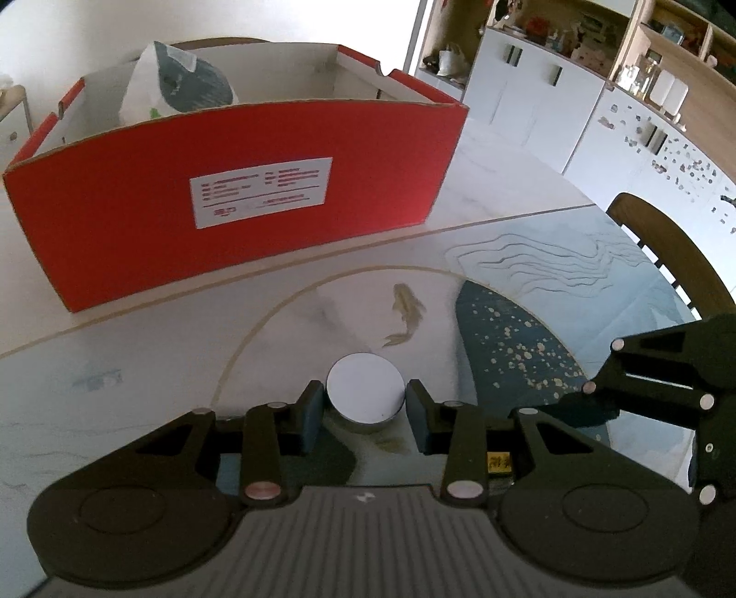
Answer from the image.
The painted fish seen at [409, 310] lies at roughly 221 mm from the camera.
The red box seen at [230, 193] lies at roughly 170 mm from the camera.
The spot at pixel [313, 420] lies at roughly 119 mm from the camera.
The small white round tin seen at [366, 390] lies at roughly 159 mm from the camera.
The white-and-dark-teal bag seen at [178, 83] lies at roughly 168 mm from the camera.
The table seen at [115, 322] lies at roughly 172 mm from the camera.
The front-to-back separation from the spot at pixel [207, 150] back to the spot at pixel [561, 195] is 264 mm.
